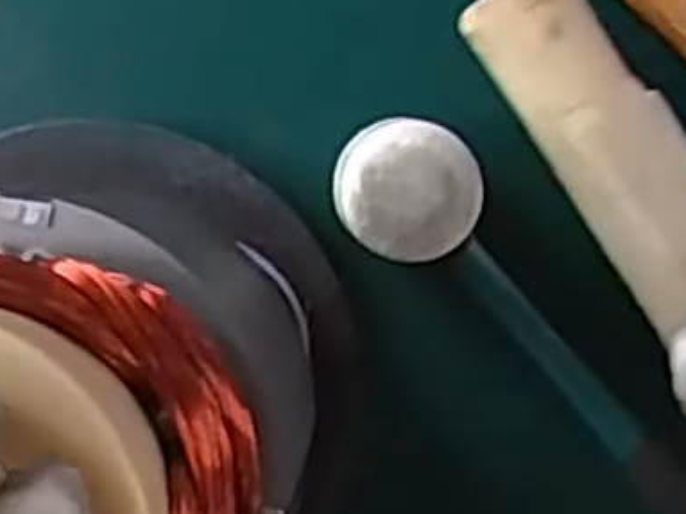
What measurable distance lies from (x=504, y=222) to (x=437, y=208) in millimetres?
71

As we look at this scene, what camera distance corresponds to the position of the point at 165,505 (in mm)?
289

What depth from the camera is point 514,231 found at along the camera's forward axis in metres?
0.44

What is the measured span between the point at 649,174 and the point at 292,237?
0.13m

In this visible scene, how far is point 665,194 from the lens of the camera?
40.1cm

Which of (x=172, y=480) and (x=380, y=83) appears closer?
(x=172, y=480)

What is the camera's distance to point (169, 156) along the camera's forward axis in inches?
17.55

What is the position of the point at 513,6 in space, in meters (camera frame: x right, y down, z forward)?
(0.059, -0.087, 0.398)

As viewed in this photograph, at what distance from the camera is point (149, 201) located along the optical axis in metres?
0.43

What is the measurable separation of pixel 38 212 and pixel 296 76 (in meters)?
0.17

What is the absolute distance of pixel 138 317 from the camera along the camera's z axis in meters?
0.30

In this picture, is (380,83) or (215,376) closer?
(215,376)

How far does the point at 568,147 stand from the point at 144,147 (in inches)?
6.23

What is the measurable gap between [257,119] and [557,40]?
0.13 m

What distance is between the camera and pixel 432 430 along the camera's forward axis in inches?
17.87

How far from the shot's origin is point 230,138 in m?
0.46

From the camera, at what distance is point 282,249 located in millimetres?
441

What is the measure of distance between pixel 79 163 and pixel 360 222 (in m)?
0.12

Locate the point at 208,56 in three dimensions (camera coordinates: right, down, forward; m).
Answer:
(-0.052, -0.079, 0.461)

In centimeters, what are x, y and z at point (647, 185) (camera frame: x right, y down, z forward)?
(10.6, -2.5, 39.9)
